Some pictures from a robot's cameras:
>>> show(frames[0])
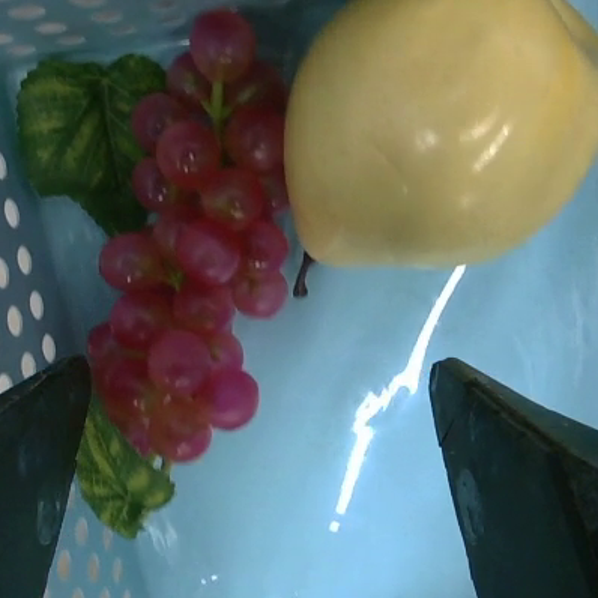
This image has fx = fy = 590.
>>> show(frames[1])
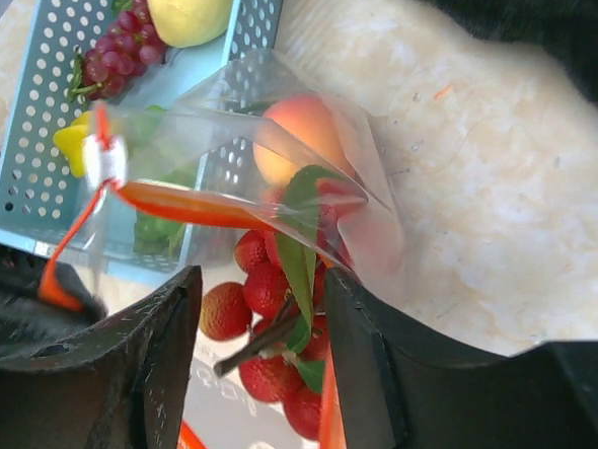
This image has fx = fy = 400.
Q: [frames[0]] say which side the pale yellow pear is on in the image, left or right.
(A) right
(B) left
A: (A)
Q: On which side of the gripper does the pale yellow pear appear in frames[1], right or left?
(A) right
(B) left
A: (B)
